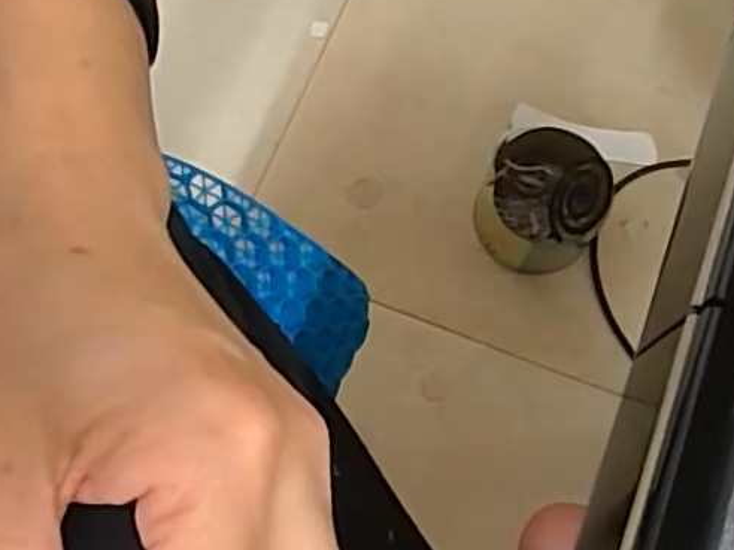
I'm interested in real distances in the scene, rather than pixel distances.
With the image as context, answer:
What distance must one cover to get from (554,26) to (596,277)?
32.2cm

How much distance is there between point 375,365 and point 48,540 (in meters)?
0.77

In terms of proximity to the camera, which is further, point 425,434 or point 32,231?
point 425,434

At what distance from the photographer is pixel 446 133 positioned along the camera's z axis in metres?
0.99

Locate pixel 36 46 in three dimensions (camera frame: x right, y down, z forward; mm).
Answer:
(-72, -50, 202)

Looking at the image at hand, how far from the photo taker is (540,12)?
1042mm

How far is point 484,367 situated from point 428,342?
66 mm

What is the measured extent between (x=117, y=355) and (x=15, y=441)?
2.4cm

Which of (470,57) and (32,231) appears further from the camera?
(470,57)

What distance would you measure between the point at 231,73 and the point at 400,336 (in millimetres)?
366

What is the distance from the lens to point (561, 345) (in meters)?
0.92

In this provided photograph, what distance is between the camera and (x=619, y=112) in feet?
3.28

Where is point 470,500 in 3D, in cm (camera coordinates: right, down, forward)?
(10.6, 22.8, 86.1)

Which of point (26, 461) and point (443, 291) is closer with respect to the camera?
point (26, 461)

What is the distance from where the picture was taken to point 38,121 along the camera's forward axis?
19.8 centimetres

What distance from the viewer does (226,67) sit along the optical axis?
1.03 metres

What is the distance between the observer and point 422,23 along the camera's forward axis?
1034 mm

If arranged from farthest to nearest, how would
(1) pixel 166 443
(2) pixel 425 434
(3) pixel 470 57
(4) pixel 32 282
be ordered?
1. (3) pixel 470 57
2. (2) pixel 425 434
3. (4) pixel 32 282
4. (1) pixel 166 443

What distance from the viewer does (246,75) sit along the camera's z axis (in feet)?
3.37

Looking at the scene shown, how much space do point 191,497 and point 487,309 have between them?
2.640 ft

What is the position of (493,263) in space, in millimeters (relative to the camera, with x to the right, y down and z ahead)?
(141, -13, 950)

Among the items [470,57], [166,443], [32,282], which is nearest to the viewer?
[166,443]

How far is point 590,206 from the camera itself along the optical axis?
82.6cm
